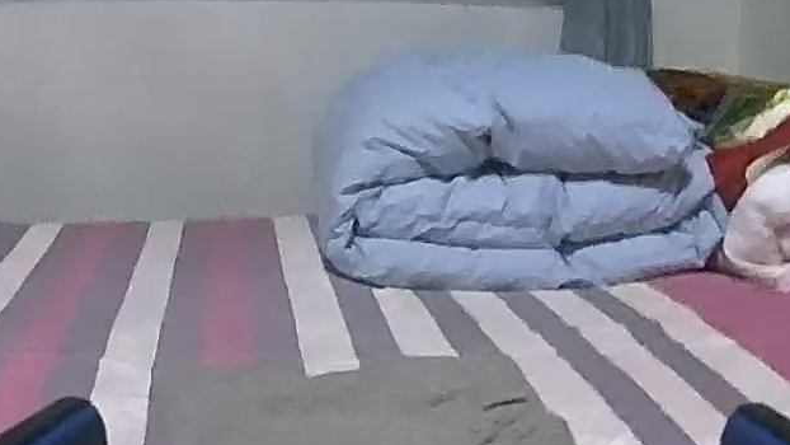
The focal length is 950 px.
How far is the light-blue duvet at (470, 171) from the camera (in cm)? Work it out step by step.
Actual span: about 53.3 cm
Edge pixels: (316, 171), (708, 171)
Span in pixels = 708 - 316 = 392 px
Depth = focal length * actual span / span in pixels = 950 * 53.3 / 392 = 129.2 cm
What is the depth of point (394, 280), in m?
1.17
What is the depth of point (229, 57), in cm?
199.3
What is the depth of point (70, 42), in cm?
190.0
